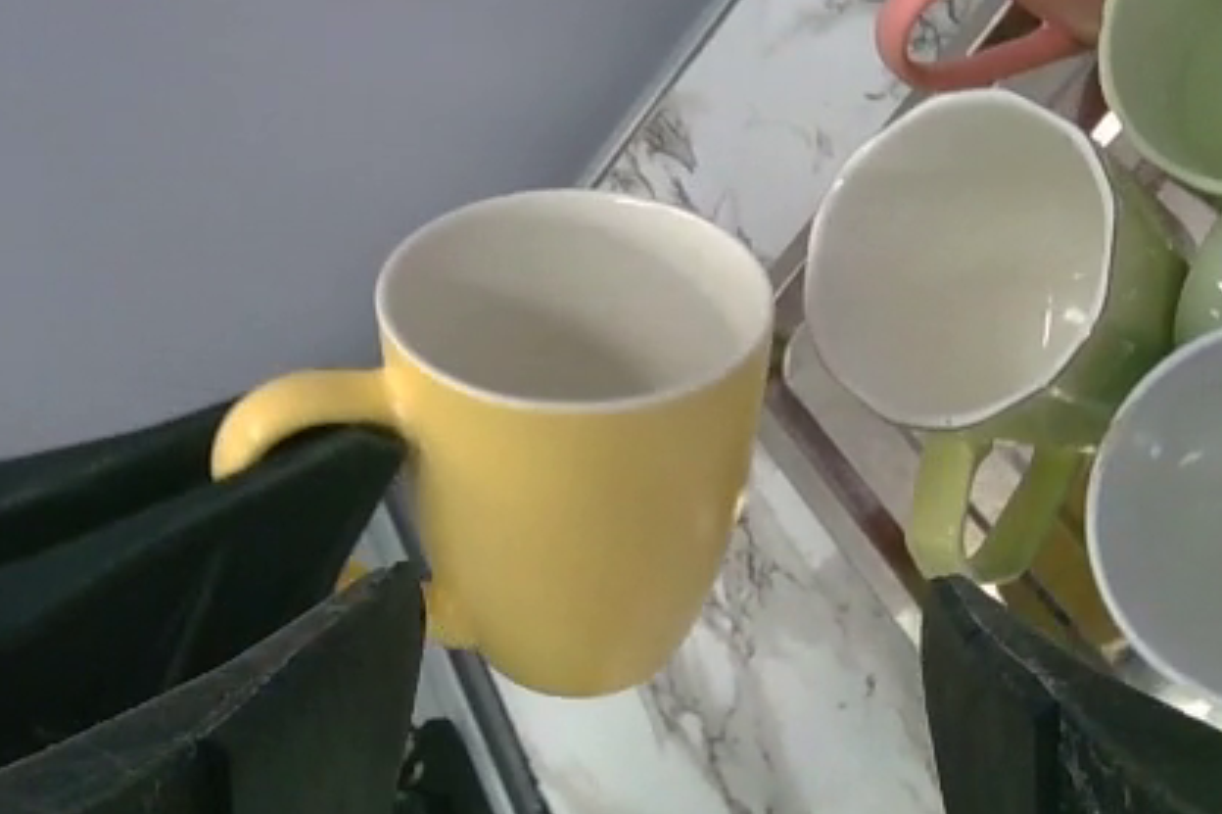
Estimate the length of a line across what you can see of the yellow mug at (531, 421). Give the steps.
Physical size ≈ 9.6 cm
Edge pixels: (430, 560), (684, 211)
Size in the image = √((684 - 430)² + (560 - 211)²) = 432 px
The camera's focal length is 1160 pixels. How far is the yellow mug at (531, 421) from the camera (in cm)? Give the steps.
Depth = focal length · physical size / size in the image = 1160 · 9.6 / 432 = 25.8 cm
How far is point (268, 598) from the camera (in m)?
0.225
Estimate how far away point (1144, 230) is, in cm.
26.1
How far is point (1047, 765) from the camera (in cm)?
9.1
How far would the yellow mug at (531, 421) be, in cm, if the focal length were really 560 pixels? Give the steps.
Depth = focal length · physical size / size in the image = 560 · 9.6 / 432 = 12.4 cm
